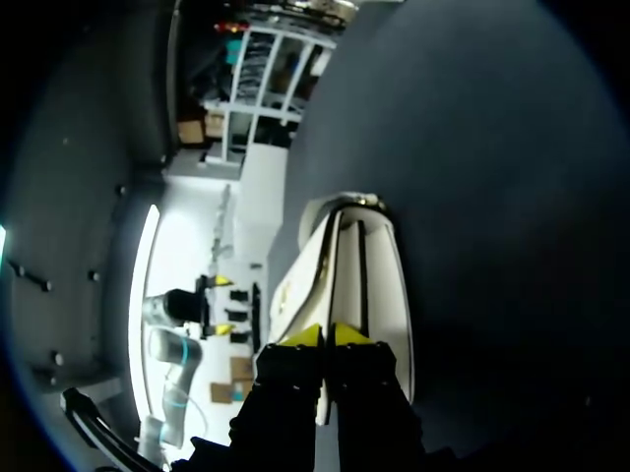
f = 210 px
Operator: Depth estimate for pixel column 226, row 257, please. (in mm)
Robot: 2043 mm
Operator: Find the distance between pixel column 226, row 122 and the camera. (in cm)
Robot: 237.1 cm
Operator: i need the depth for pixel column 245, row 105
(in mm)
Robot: 2164 mm
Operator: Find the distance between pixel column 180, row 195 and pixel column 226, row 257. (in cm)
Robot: 186.7 cm
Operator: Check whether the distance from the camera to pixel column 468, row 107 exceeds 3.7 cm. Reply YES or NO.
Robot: YES
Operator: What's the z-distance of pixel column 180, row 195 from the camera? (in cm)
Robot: 283.6 cm
